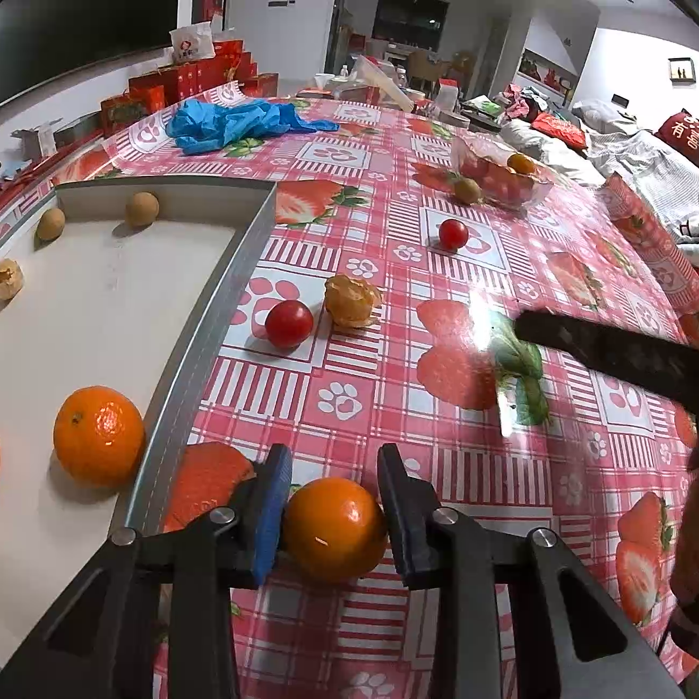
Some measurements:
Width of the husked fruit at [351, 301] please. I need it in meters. Around 0.026 m.
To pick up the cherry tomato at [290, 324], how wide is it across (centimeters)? Around 2.1 cm.
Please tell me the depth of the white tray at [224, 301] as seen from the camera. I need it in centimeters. Around 14.1 cm.
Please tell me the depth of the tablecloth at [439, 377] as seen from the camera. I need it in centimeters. Around 16.1 cm.
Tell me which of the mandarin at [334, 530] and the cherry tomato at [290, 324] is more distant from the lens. The cherry tomato.
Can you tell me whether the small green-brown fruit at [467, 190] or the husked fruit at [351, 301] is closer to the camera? The husked fruit.
